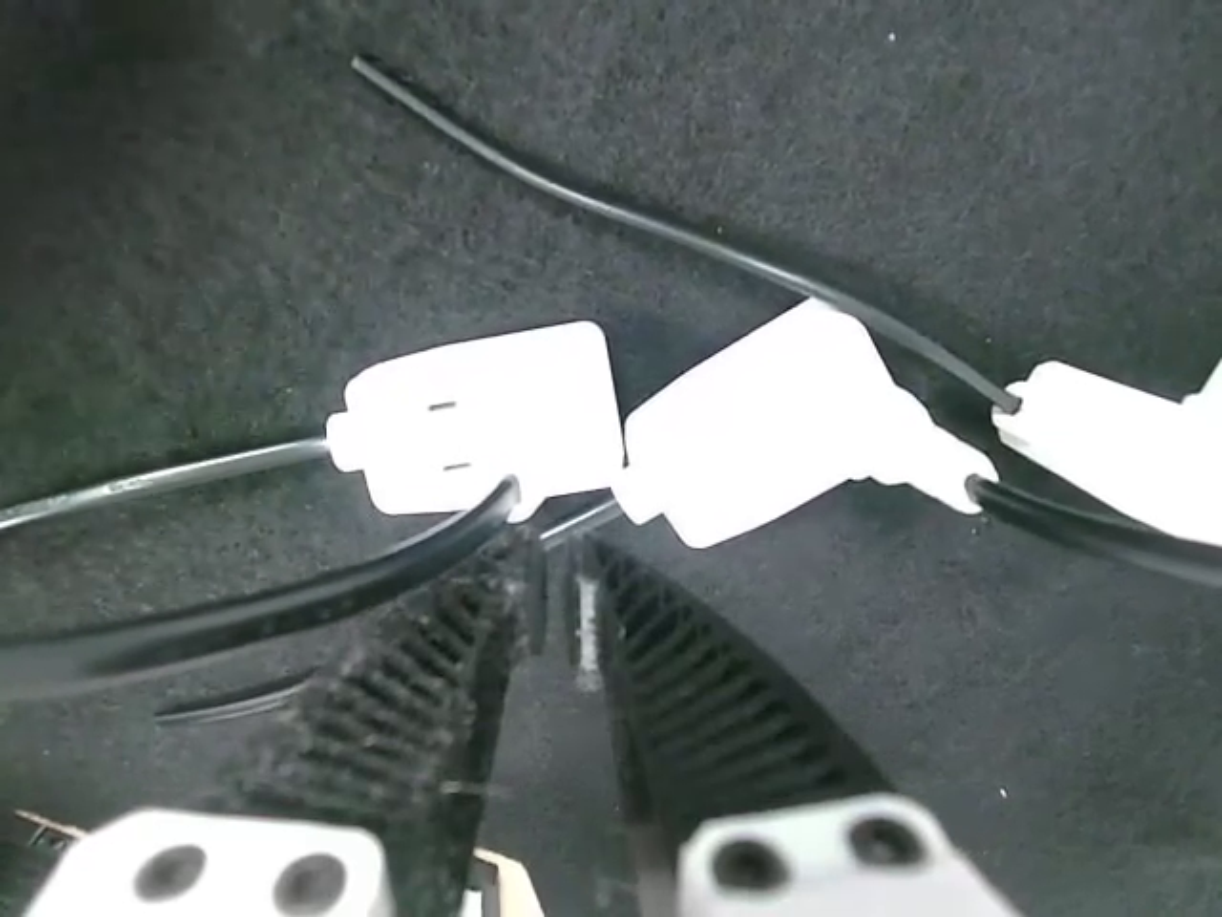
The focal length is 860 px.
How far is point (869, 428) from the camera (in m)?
0.150
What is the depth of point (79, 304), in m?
0.171
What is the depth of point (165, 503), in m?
0.188
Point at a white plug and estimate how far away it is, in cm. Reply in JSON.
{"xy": [443, 421], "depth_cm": 16.1}
